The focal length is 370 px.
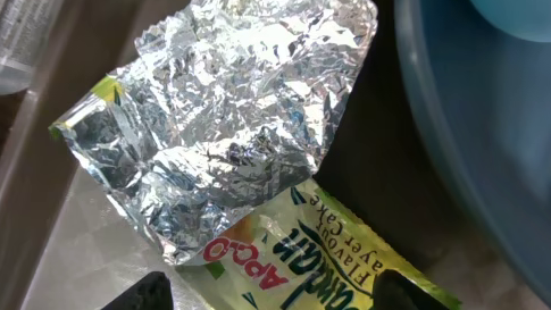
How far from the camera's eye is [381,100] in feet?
0.401

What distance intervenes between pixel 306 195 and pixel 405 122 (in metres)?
0.043

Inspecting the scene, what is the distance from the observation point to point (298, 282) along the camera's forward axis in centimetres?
10.7

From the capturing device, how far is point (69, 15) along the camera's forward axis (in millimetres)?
108

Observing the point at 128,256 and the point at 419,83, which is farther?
the point at 128,256

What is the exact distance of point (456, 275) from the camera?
125 mm

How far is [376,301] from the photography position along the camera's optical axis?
9.6cm

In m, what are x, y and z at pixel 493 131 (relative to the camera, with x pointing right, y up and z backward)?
(0.070, 0.008, -0.120)

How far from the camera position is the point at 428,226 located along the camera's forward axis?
123 millimetres

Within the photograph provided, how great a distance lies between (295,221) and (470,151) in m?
0.061

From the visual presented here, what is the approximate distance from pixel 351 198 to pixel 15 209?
4.18 inches

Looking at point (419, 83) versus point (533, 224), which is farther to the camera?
point (533, 224)

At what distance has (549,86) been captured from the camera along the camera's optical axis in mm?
121

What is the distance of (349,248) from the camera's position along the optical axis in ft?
0.364

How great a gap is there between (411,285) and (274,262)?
0.040 meters

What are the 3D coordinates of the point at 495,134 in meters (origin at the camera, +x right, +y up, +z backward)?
(0.071, 0.007, -0.120)

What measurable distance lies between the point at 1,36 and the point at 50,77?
0.080 ft

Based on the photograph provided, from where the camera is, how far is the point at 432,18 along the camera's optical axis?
0.360 feet

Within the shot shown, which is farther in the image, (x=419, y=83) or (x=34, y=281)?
(x=34, y=281)

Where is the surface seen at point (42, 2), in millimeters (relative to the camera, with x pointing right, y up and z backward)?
(-62, 40, -96)

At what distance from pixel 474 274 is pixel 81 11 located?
15.2 cm
